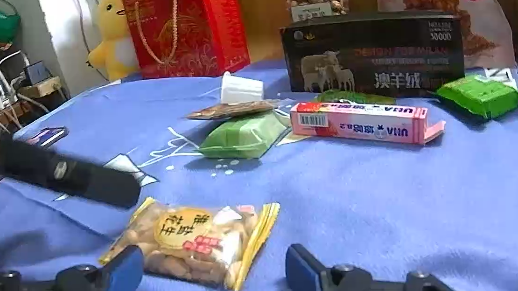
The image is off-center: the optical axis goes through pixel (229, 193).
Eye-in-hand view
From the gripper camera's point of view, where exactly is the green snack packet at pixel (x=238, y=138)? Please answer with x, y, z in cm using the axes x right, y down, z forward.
[2.0, -2.6, 28.1]
